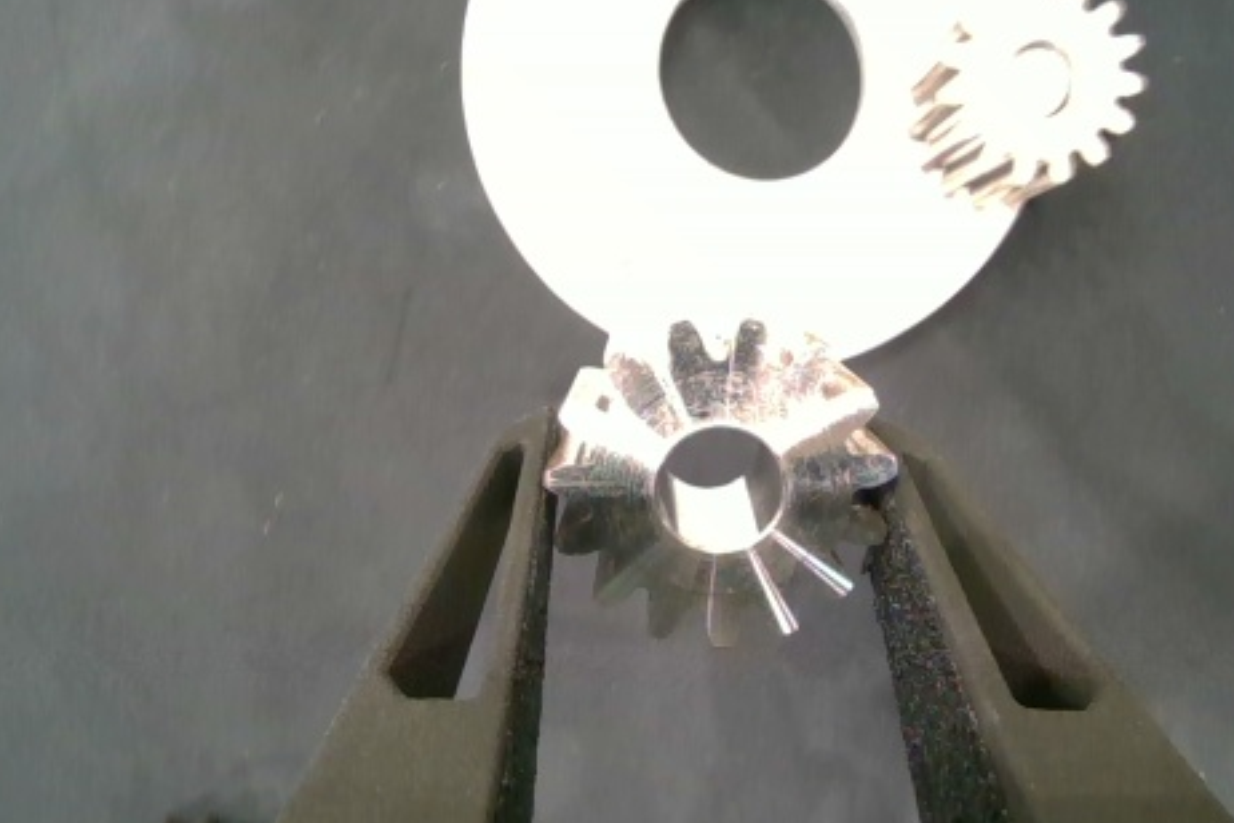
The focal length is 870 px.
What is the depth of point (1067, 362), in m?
0.223
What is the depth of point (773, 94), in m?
0.211
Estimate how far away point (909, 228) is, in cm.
20.8
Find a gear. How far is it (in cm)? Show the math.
Pixel: (1026, 84)
Edges: (914, 97), (1125, 97)
Size in pixels = 1125 - 914 = 211 px
True size ≈ 4.4 cm
Depth = focal length · true size / size in pixels = 870 · 4.4 / 211 = 18.1 cm
